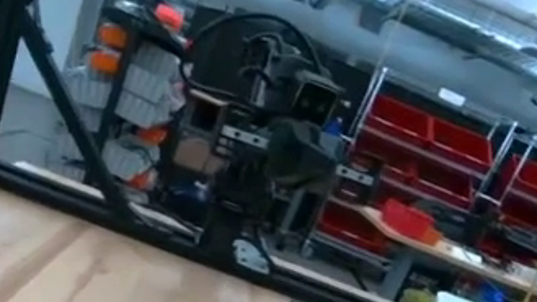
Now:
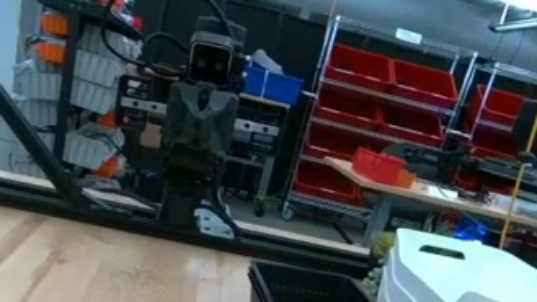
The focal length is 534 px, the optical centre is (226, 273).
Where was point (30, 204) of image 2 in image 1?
[77, 210]
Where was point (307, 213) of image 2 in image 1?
[327, 253]
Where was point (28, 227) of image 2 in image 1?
[73, 232]
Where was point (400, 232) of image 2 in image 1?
[440, 296]
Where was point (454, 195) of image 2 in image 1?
[478, 259]
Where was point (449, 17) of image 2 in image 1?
[494, 84]
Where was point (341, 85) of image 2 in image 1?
[379, 134]
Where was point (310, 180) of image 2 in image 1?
[334, 222]
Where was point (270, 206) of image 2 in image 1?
[291, 241]
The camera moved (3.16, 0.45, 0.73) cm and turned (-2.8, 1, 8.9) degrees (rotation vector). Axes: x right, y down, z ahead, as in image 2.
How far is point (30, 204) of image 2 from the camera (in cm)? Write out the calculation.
Same point in image 1: (77, 210)
Lens distortion: small
Corrected for the turn = (77, 210) rotated by (2.8, -1, -8.9) degrees = (56, 208)
Parallax in x = 56 - 30 = 26 px
Pixels from centre = 56 - 226 = -170 px
Depth = (focal length * move right - pixels from centre * move ahead) / parallax = (534 * 3.16 - (-170) * 0.73) / 26 = (1687.44 - (-124.1)) / 26 = 1811.54 / 26 = 69.7 cm
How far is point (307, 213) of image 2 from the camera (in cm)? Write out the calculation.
Same point in image 1: (327, 253)
Lens distortion: small
Corrected for the turn = (327, 253) rotated by (2.8, -1, -8.9) degrees = (311, 212)
Parallax in x = 311 - 307 = 4 px, too small to triangulate
Depth by eye ~ 388.3 cm
